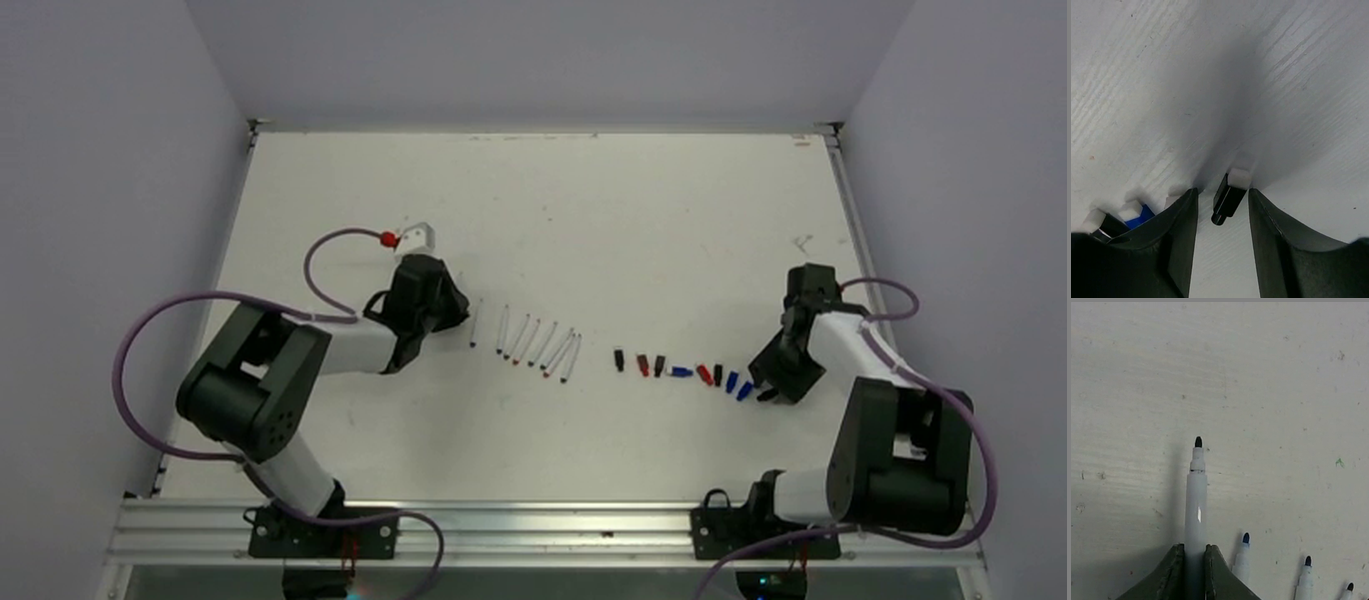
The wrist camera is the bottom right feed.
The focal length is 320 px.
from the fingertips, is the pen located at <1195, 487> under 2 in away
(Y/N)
Y.

